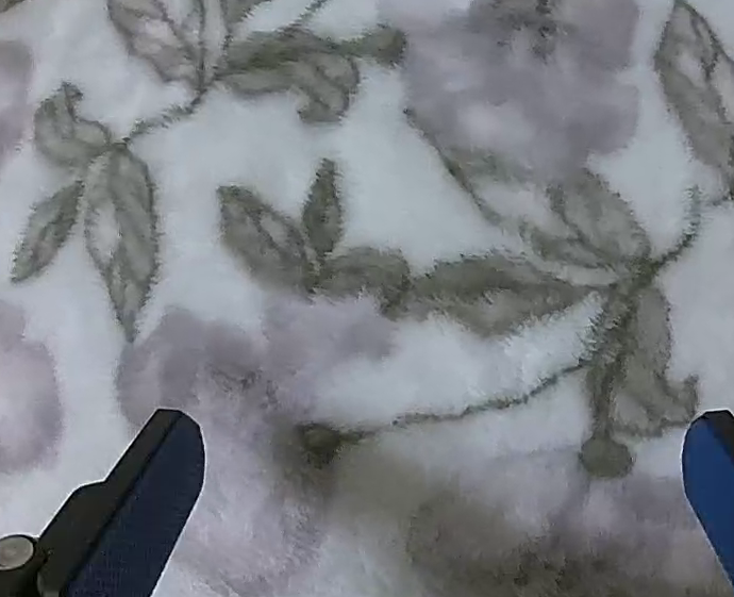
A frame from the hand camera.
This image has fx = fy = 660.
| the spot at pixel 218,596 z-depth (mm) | 134 |
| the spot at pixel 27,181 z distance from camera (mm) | 153 |
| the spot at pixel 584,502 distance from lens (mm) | 129 |
